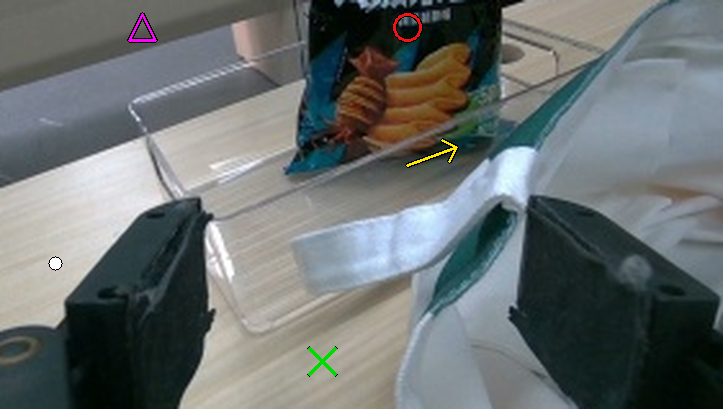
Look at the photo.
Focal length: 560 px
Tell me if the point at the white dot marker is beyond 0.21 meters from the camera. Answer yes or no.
Yes.
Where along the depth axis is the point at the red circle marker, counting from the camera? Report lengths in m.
0.32 meters.
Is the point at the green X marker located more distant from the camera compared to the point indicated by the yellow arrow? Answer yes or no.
No.
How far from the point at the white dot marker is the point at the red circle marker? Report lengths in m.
0.27 meters.
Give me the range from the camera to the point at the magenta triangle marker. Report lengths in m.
1.48 meters.
